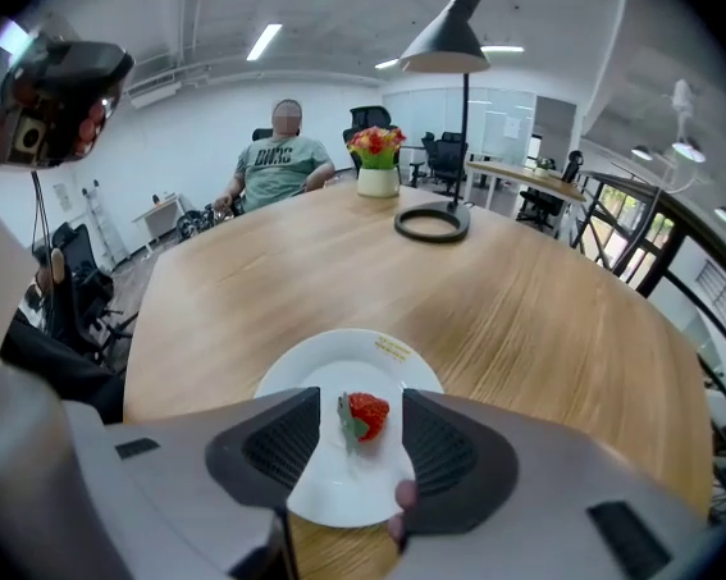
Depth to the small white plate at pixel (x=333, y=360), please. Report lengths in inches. About 6.7 in
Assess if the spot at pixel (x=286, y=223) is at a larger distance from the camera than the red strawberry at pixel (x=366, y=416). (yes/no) Yes
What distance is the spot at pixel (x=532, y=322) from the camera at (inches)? About 7.4 in
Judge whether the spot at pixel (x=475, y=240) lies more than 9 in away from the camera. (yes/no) Yes
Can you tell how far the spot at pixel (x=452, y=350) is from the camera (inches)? About 6.8 in
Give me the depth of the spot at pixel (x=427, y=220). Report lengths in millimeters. About 396 mm
